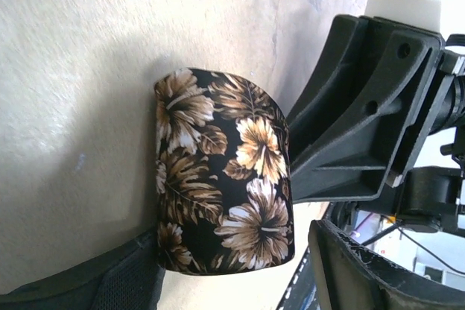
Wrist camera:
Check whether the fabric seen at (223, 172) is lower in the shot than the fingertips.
No.
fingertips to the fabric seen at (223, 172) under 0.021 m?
No.
